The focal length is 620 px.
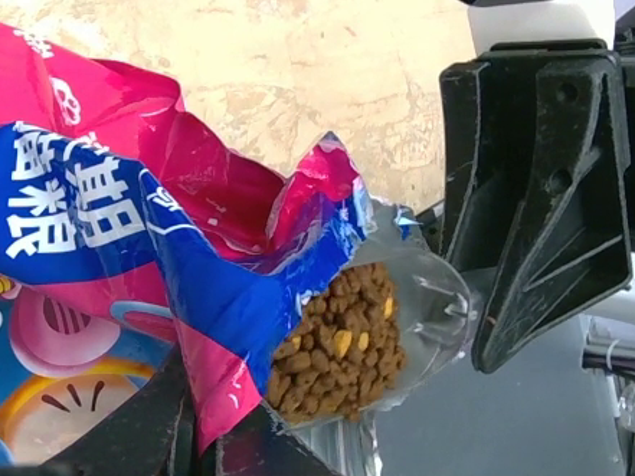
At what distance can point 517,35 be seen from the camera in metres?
0.27

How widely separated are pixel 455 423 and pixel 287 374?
518 mm

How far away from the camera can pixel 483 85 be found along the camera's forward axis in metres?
0.27

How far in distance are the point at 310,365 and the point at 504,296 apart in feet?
0.29

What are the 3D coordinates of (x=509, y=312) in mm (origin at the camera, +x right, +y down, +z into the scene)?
(75, 30, 254)

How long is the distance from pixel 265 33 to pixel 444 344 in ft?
1.10

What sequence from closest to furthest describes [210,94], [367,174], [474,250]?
[474,250], [210,94], [367,174]

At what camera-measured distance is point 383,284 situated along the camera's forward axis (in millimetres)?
235

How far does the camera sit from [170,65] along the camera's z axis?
44.4 centimetres

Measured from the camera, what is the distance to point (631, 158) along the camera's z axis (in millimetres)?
263

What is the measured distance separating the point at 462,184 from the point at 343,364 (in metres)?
0.11

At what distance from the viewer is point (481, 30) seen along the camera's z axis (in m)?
0.28

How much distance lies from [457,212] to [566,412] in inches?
25.85

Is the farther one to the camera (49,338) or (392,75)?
(392,75)

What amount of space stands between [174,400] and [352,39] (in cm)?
51.7

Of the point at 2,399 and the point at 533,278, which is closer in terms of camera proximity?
the point at 2,399

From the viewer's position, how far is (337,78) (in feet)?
1.83

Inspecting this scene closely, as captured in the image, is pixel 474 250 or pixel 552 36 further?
pixel 474 250

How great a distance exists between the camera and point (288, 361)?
0.20 metres

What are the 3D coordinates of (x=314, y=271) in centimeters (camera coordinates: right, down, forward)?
(-0.1, 0.6, 11.4)

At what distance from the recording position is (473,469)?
2.285 ft

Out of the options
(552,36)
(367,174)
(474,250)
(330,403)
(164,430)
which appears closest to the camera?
(164,430)

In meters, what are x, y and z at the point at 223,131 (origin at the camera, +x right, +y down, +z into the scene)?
(-0.073, -0.083, 0.477)
